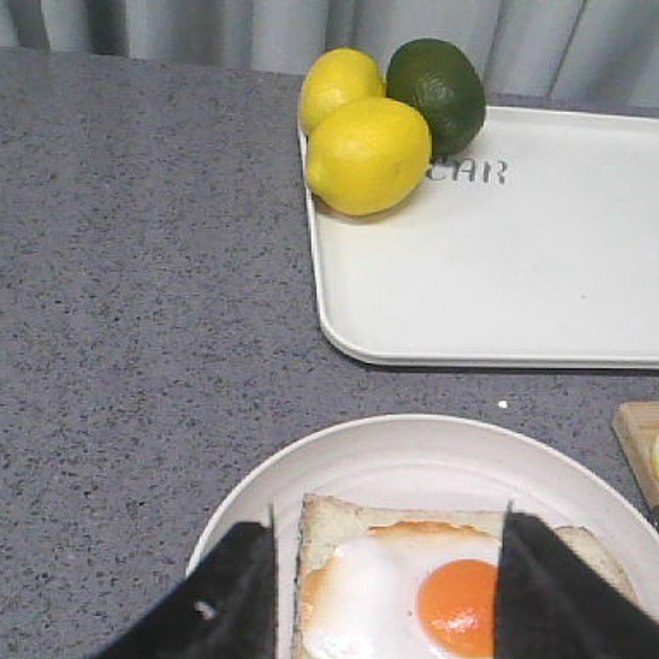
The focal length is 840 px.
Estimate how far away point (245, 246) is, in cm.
48.1
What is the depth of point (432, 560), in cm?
32.5
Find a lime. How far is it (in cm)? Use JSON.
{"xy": [434, 78], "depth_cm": 53.4}
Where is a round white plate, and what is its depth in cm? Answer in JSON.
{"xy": [437, 463], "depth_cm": 37.6}
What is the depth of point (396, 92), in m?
0.542
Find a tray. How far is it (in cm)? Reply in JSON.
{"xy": [582, 240], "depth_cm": 53.3}
